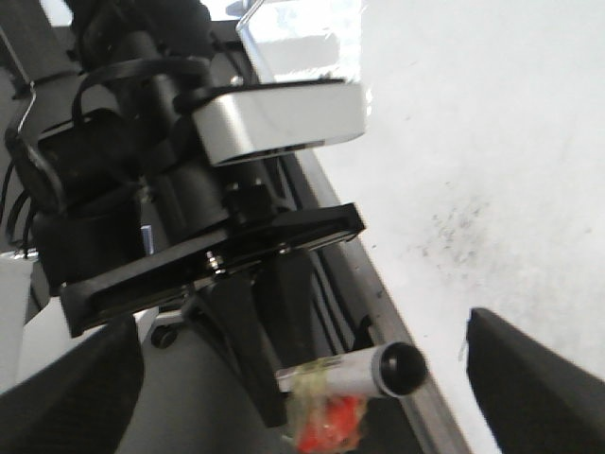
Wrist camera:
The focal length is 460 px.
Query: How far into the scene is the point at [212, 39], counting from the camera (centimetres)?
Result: Around 30.0cm.
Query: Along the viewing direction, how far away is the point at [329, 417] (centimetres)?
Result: 17.1cm or so.
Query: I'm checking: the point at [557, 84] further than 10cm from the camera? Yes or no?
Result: yes
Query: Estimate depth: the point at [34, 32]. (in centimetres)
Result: 36.1cm.
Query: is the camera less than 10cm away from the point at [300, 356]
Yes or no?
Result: no
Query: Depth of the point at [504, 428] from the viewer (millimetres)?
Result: 96mm or so.
